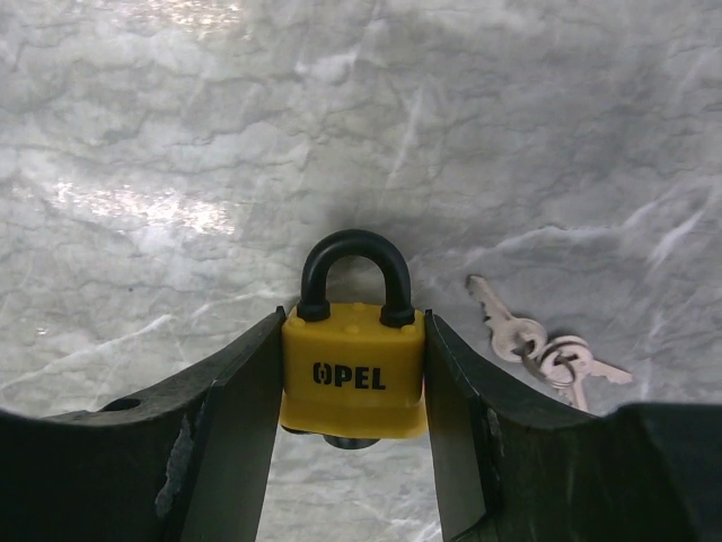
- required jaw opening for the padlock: 4.1 cm
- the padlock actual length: 6.3 cm
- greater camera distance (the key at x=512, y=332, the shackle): the key
